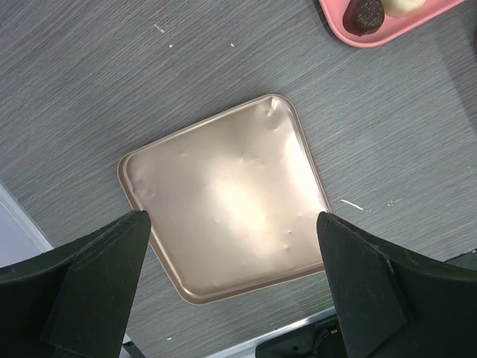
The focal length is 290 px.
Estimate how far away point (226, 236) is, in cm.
31.1
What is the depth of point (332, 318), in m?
0.328
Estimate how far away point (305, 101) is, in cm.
26.3
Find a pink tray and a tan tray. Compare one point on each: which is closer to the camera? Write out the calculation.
Pink tray: at (393, 27), depth ~ 23.4 cm
Tan tray: at (229, 189), depth ~ 29.5 cm
Comparison: 23.4 < 29.5
Closer to the camera: pink tray
